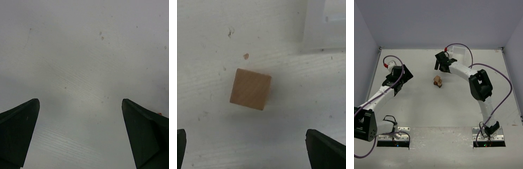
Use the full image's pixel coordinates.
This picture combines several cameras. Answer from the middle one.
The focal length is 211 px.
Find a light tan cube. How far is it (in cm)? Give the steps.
Pixel: (250, 89)
Edges: (233, 85), (268, 93)
Span in pixels = √((268 − 233)² + (93 − 85)²) = 36 px
Real span ≈ 3.0 cm
Distance from the camera = focal length × real span ÷ span in pixels = 211 × 3.0 ÷ 36 = 17.6 cm
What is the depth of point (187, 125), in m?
0.215
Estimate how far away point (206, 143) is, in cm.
21.5
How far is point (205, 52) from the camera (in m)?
0.203
